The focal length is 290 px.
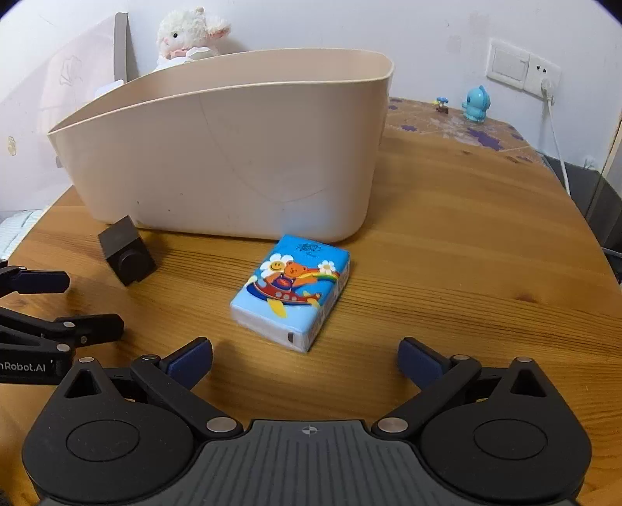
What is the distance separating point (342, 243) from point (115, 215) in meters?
0.202

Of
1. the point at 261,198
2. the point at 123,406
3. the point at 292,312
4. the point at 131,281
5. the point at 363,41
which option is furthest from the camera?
the point at 363,41

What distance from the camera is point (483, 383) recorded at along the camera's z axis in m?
0.078

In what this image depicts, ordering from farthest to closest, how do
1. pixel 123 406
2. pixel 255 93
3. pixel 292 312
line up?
pixel 292 312 → pixel 255 93 → pixel 123 406

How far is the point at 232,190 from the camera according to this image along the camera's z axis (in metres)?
0.170

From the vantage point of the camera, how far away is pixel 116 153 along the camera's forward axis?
5.99 inches

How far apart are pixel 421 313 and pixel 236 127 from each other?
0.152 m

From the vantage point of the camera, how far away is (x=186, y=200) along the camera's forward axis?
182 millimetres

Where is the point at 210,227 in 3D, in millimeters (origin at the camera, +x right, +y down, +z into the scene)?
(-73, -33, 203)

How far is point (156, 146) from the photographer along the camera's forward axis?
0.145m

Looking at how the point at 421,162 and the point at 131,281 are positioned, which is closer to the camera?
the point at 131,281

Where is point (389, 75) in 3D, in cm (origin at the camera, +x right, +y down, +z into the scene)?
(4.2, -10.6, 12.5)

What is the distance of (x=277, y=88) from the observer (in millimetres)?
113

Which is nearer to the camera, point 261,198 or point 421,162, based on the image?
point 261,198

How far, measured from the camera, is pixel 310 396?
141 millimetres

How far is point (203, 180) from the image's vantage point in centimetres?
16.5

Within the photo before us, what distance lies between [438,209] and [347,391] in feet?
0.596

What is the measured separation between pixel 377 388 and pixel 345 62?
301 mm

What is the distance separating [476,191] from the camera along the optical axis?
0.262m

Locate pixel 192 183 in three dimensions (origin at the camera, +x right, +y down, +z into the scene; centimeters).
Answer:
(-7.6, -5.7, 16.8)

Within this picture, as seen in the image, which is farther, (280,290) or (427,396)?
(280,290)

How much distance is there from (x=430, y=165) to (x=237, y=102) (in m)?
0.247

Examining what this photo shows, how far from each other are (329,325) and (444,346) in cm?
7.1
